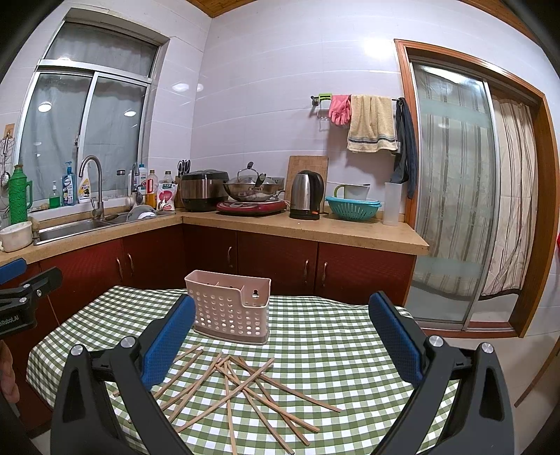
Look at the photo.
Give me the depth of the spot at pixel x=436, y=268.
Approx. 1.276 m.
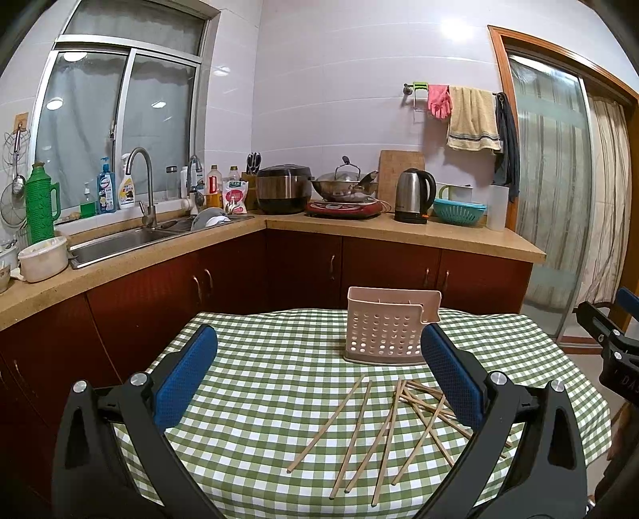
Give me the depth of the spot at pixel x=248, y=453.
Approx. 0.258 m.
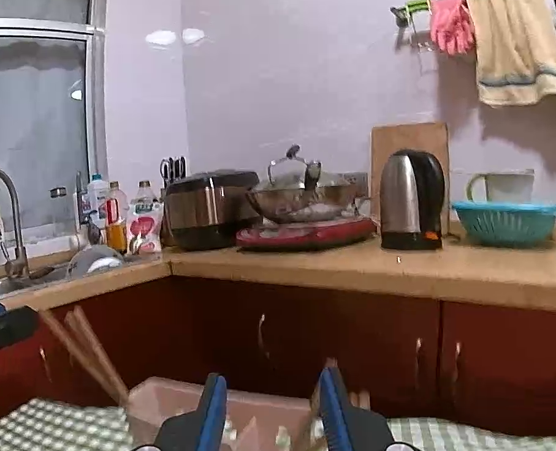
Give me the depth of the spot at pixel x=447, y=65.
Approx. 1.026 m.
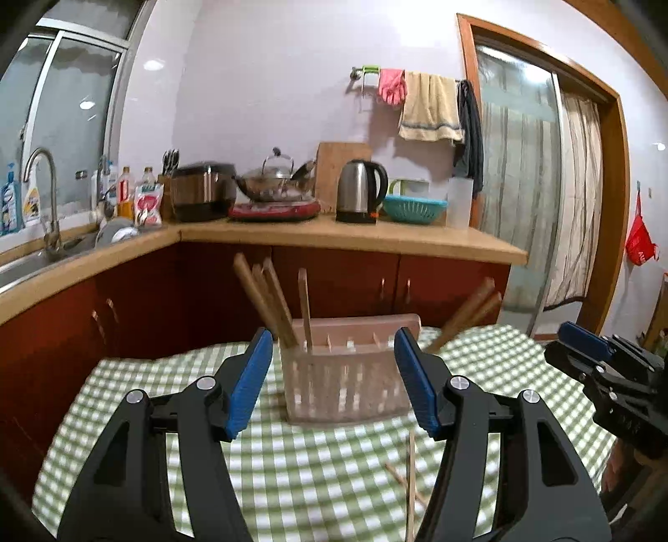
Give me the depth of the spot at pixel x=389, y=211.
Approx. 0.993 m.
